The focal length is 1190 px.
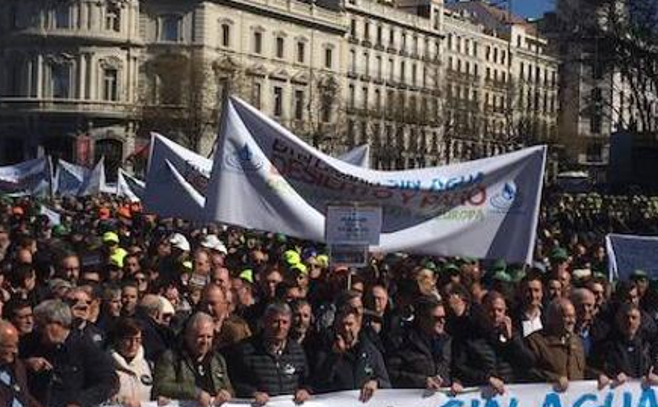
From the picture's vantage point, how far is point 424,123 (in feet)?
225

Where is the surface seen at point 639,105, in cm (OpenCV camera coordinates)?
(1370, -434, 5332)

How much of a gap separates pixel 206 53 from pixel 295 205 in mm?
67494

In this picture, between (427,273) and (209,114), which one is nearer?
(427,273)

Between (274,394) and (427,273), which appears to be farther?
(427,273)

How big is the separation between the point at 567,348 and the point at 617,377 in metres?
0.41

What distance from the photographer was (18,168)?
25057 mm

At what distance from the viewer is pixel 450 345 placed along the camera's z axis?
23.5 ft

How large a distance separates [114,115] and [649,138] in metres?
36.1

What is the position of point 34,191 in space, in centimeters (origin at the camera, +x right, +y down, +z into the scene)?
(-618, -25, 2487)

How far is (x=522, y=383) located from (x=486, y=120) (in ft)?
216

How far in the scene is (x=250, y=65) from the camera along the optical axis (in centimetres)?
7831

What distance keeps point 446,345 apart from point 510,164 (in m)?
2.41

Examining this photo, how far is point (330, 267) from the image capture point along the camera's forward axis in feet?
31.6

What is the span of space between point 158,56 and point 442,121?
17.7m

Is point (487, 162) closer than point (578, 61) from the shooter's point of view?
Yes

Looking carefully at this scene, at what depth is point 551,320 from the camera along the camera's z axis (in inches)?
278

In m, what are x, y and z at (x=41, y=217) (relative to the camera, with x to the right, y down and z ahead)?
(-4.50, 0.21, 18.56)

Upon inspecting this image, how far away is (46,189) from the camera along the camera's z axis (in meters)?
25.7

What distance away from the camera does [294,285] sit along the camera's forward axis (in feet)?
30.5

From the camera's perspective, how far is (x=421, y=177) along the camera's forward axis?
29.9 ft

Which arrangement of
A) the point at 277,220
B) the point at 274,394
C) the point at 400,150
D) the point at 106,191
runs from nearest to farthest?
the point at 274,394
the point at 277,220
the point at 106,191
the point at 400,150

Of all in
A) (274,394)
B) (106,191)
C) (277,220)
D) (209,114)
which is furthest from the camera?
(209,114)
